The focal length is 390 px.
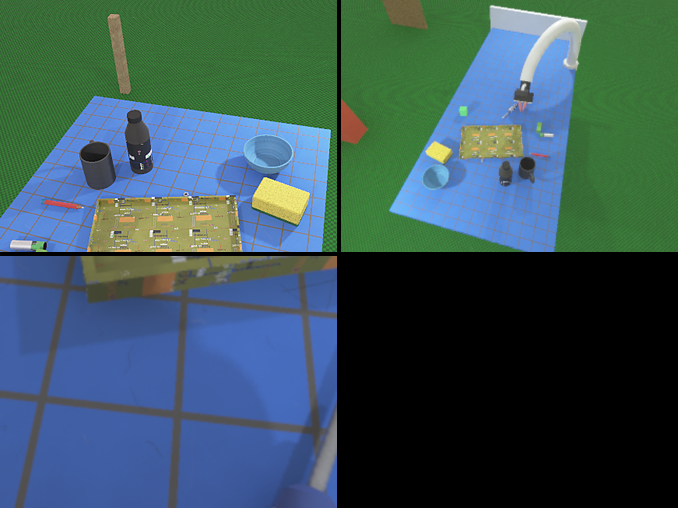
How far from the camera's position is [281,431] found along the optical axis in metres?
0.140

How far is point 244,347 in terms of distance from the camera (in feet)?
0.492

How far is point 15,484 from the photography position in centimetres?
12.2

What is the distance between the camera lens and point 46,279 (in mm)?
151
